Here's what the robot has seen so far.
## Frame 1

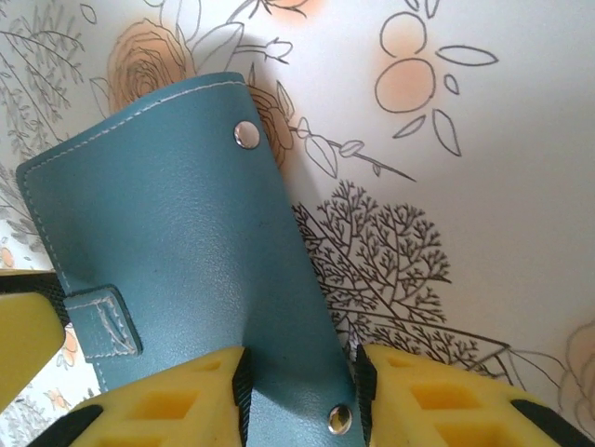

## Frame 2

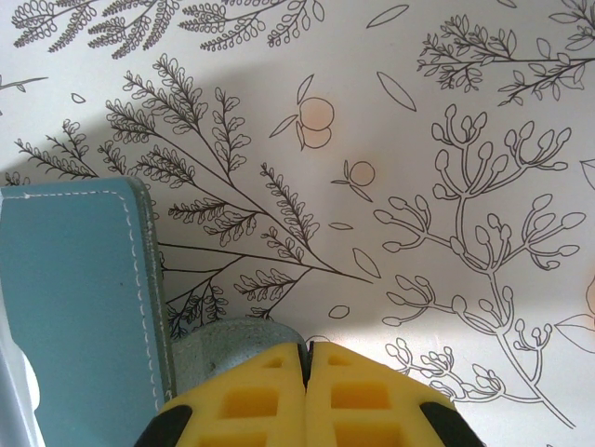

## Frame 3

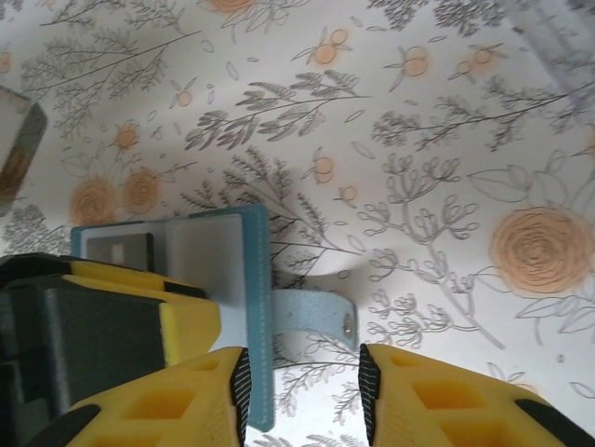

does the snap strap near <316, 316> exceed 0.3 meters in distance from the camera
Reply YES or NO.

NO

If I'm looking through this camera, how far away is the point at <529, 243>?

Approx. 0.161 meters

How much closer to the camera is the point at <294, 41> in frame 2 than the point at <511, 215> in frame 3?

0.069 meters

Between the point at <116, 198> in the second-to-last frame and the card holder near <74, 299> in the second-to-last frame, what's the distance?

Approx. 0.028 meters

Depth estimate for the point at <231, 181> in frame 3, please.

Approx. 0.209 meters

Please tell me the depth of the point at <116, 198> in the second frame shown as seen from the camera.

Approx. 0.075 meters

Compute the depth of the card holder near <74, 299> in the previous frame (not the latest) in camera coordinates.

Approx. 0.083 meters

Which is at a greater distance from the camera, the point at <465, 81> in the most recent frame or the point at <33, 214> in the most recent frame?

The point at <33, 214> in the most recent frame

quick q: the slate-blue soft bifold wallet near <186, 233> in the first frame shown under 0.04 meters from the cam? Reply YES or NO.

NO

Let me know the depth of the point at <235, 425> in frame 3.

Approx. 0.078 meters

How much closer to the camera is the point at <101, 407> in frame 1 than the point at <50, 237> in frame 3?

0.191 meters

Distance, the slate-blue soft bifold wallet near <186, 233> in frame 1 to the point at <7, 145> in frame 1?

Approx. 0.134 meters

